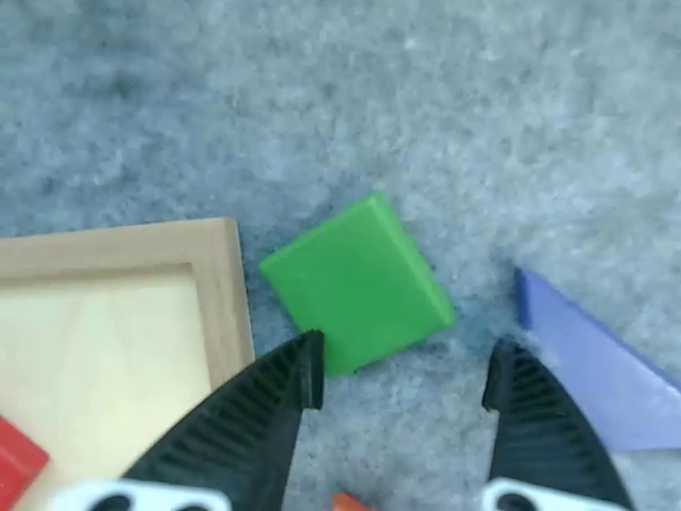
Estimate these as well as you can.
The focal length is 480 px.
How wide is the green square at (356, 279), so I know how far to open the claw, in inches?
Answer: 1.4
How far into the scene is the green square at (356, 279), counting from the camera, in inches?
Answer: 4.5
